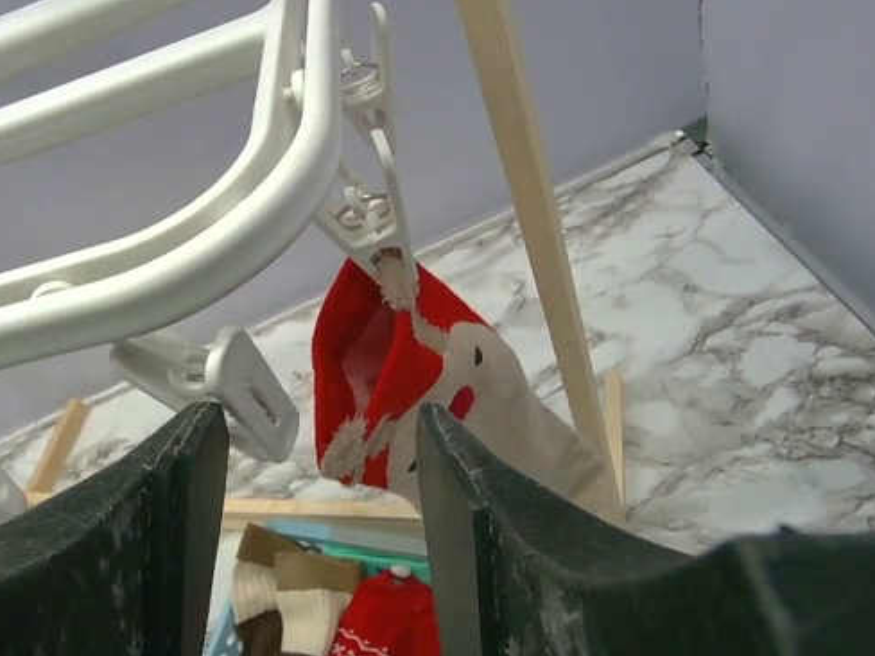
1. So in this frame, is the gripper off to the right or the left of the small clip at column 178, row 371?
right
2. In the photo, is the small clip at column 178, row 371 further right or further left than the red sock at column 384, row 649?
left
3. Look at the small clip at column 178, row 371. Is the red sock at column 384, row 649 farther from the camera than that, or closer?
farther
4. If the small clip at column 178, row 371 were slid to the red sock at column 384, row 649, which way would it move in the image, down or up?
down
